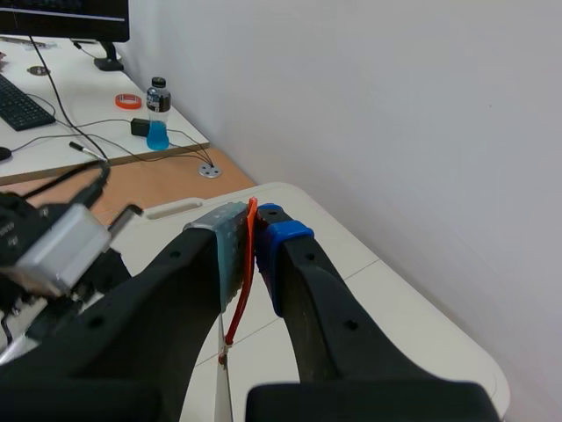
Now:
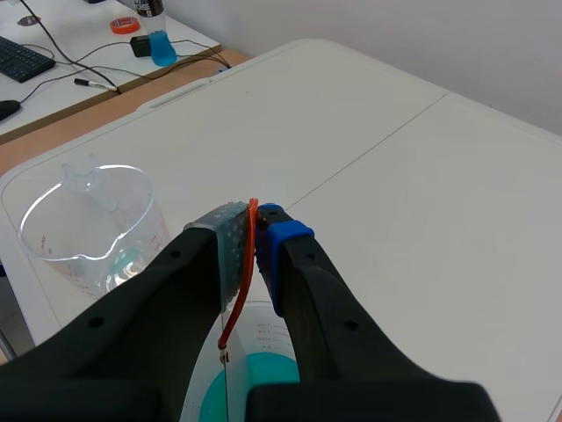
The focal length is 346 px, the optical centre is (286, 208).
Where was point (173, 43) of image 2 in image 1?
[168, 131]
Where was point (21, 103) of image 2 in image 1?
[12, 152]
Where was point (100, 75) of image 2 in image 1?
[95, 144]
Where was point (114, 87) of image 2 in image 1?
[105, 159]
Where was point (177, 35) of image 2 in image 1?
[174, 124]
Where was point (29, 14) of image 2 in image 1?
[40, 64]
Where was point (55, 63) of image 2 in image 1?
[55, 121]
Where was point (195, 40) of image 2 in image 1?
[188, 134]
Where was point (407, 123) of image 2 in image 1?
[345, 278]
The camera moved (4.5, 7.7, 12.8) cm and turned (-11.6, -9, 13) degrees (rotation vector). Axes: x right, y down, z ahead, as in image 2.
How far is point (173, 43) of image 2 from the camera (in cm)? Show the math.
Match in image 1: (168, 131)
Lens distortion: small
With the camera's turn undone = (168, 131) rotated by (11.6, 9, -13) degrees = (198, 83)
Disparity in y = 83 - 43 = 40 px
Pixels from centre = 83 - 208 = -125 px
Depth = (focal length * move down - pixels from centre * move ahead) / disparity = (346 * 7.7 - (-125) * 12.8) / 40 = (2664.2 - (-1600)) / 40 = 4264.2 / 40 = 106.6 cm
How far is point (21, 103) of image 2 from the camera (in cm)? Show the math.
Match in image 1: (12, 152)
Lens distortion: small
With the camera's turn undone = (12, 152) rotated by (11.6, 9, -13) degrees = (71, 142)
Disparity in x = 71 - 21 = 50 px
Pixels from centre = 71 - 286 = -215 px
Depth = (focal length * move right - pixels from centre * move ahead) / disparity = (346 * 4.5 - (-215) * 12.8) / 50 = (1557 - (-2752)) / 50 = 4309 / 50 = 86.2 cm
